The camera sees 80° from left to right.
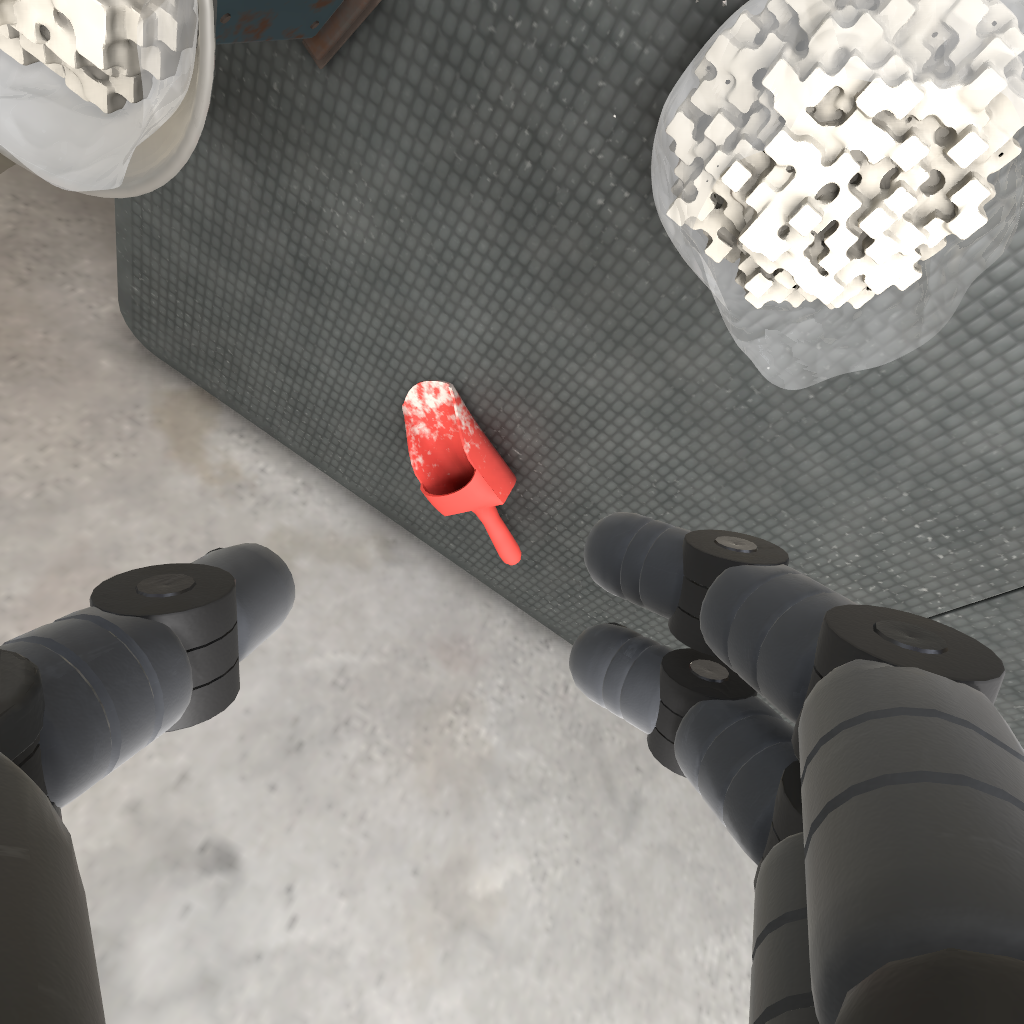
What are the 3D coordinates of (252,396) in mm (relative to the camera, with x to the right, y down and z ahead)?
(-325, -145, 763)

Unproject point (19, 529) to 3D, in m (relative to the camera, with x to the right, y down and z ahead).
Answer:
(-0.510, 0.018, 0.631)

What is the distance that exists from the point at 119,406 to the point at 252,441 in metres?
0.15

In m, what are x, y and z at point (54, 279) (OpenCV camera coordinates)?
(-0.582, -0.296, 0.774)

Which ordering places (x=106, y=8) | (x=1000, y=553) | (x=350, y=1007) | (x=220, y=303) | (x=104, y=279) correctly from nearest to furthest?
1. (x=106, y=8)
2. (x=1000, y=553)
3. (x=350, y=1007)
4. (x=220, y=303)
5. (x=104, y=279)

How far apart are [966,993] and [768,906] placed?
0.175 ft

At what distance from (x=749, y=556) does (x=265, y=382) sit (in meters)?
0.72

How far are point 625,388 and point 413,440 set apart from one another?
245 mm

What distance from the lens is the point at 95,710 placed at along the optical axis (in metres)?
0.09

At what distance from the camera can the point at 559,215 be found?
464 mm

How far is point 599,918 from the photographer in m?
0.73

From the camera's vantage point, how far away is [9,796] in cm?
6.7

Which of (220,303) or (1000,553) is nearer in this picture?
(1000,553)

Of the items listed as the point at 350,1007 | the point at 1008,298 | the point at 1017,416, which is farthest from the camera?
the point at 350,1007

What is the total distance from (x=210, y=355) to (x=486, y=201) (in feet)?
1.43

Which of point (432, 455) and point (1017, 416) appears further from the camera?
point (432, 455)

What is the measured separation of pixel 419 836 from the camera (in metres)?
0.68

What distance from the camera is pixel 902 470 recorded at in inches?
19.72

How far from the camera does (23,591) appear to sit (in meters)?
0.61

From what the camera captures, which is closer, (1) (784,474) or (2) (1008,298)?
(2) (1008,298)

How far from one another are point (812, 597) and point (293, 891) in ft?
2.19

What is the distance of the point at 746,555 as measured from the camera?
0.12m

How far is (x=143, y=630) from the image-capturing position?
0.336ft
